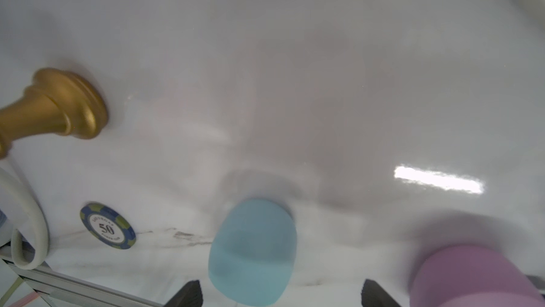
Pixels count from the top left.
**from the fingertips, is the poker chip at (104,222) under 10 inches away
(Y/N)**
Y

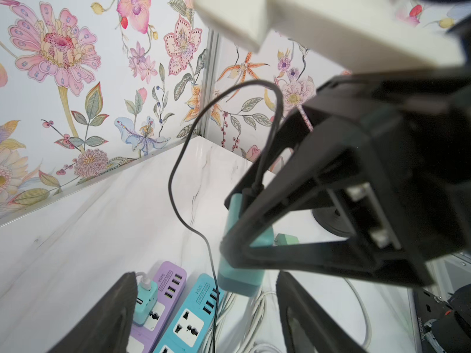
**from the fingertips, is the blue power strip at (183,336) under 20 inches away
(Y/N)**
Y

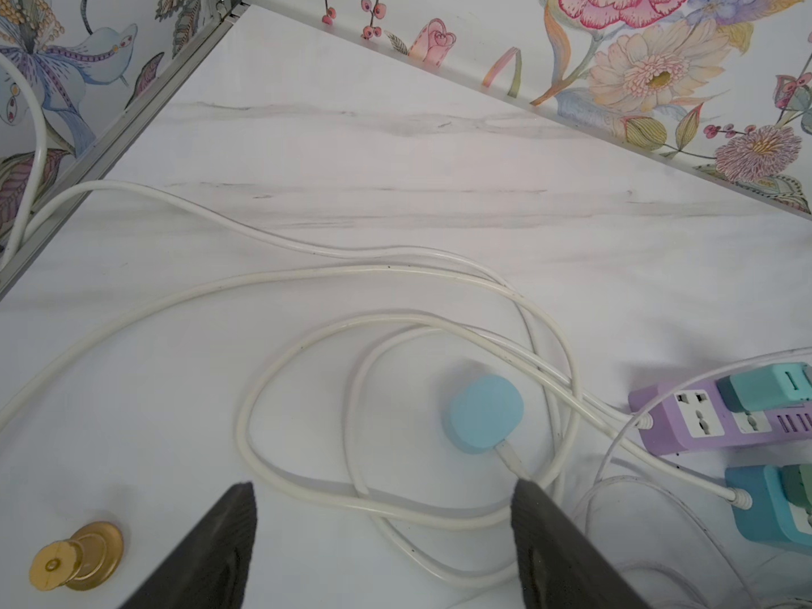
**from the fingertips, is the purple power strip at (702,429) under 9 inches away
(Y/N)**
N

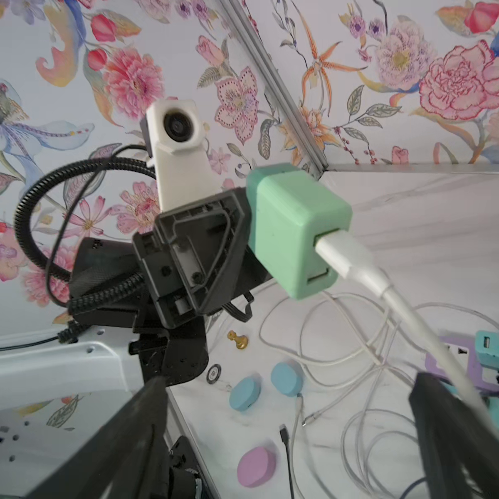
**from the fingertips, is the green adapter at (295,206) under 5.6 inches away
(Y/N)**
Y

